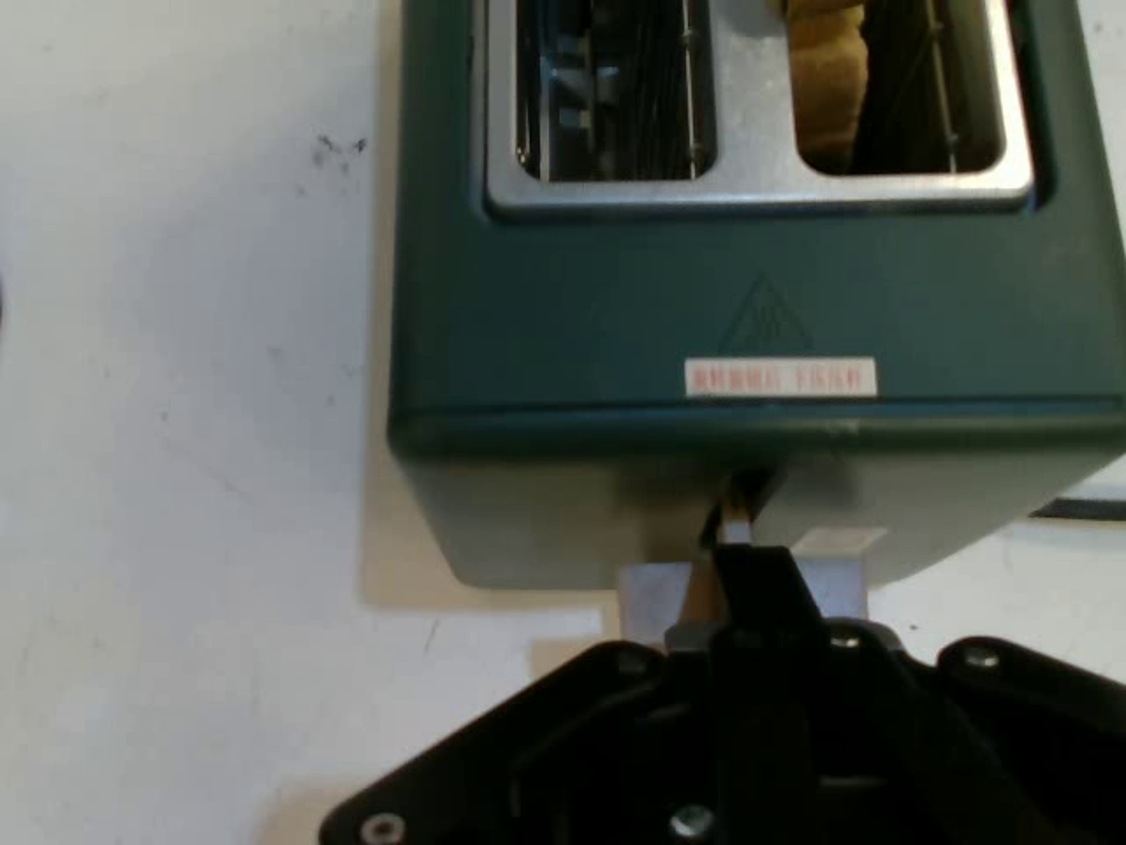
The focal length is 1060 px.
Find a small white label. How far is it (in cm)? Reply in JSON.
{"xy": [709, 377], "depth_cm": 17.2}
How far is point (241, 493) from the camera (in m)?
0.333
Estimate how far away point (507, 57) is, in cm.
19.3
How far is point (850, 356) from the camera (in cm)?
17.3
